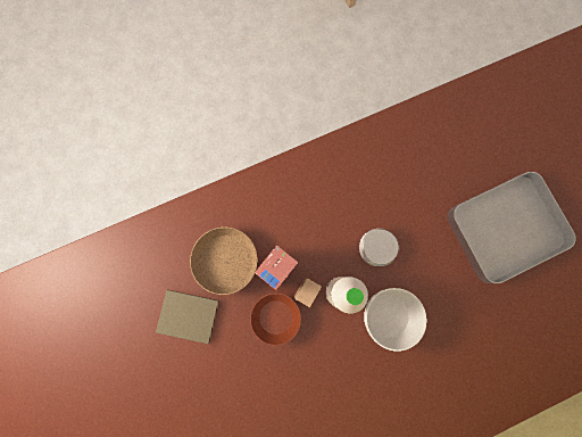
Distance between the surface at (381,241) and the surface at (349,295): 0.206m
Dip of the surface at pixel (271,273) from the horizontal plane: 0°
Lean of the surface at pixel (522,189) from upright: 90°
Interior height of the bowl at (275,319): 0.030m
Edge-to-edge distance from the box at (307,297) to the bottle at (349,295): 0.019m
